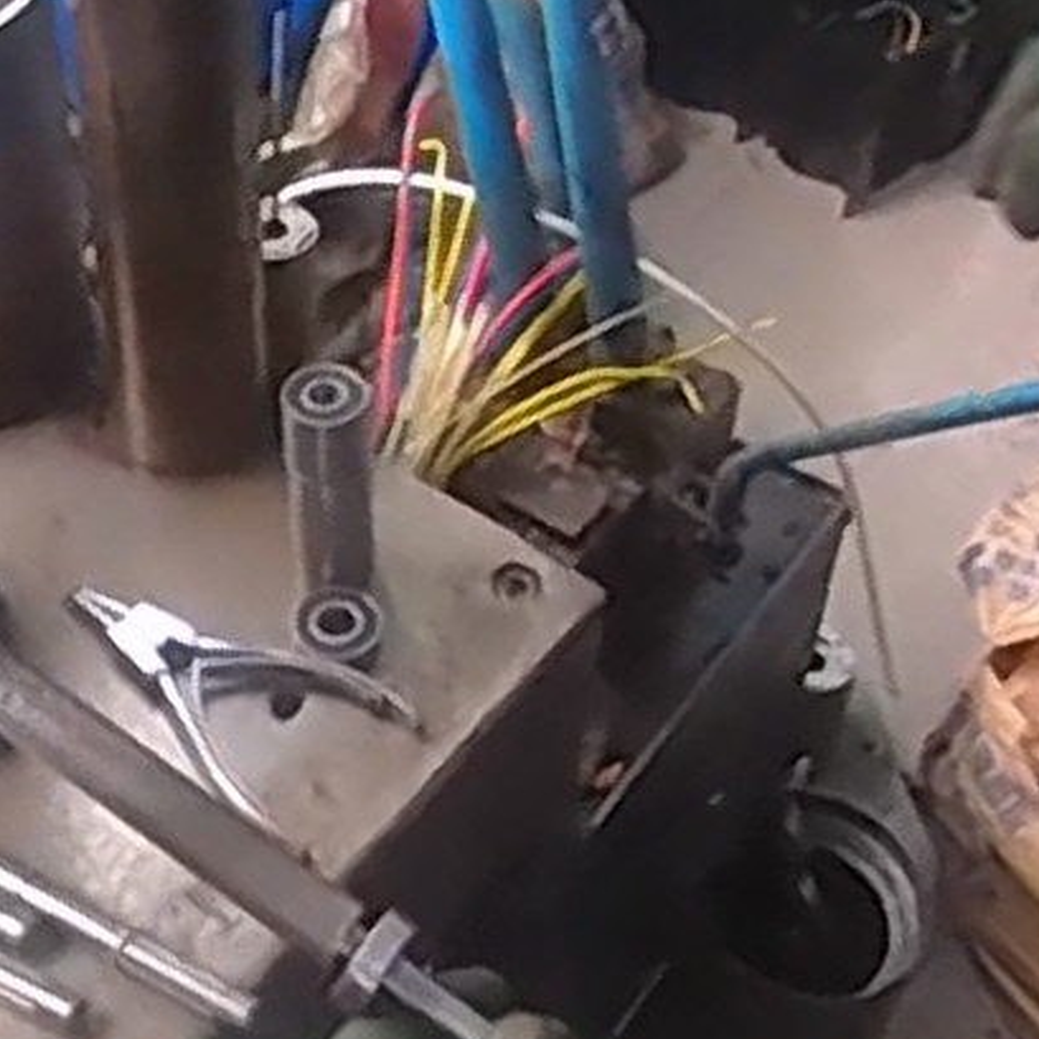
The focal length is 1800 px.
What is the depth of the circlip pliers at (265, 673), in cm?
64.7
